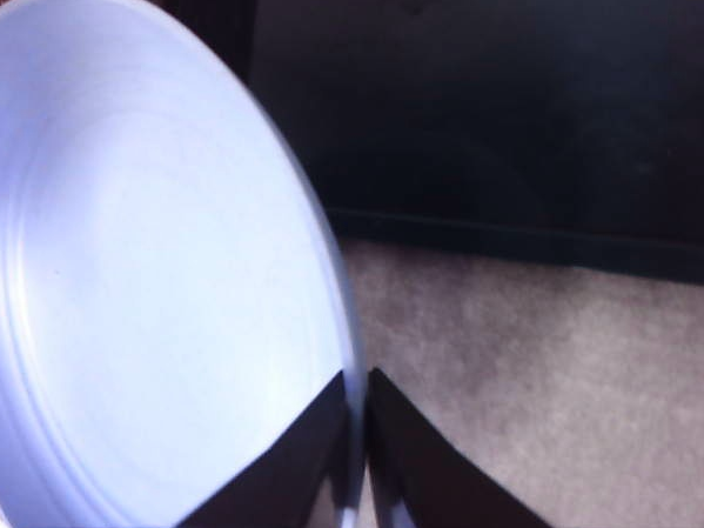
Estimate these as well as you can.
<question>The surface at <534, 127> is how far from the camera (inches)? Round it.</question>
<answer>7</answer>
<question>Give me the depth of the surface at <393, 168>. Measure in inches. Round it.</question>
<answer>8</answer>
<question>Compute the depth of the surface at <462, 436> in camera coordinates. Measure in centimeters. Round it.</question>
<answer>19</answer>
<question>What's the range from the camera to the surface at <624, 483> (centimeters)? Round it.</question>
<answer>16</answer>
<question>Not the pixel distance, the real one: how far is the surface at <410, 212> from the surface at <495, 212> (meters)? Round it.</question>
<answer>0.03</answer>
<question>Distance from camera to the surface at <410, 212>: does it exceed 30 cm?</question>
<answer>no</answer>
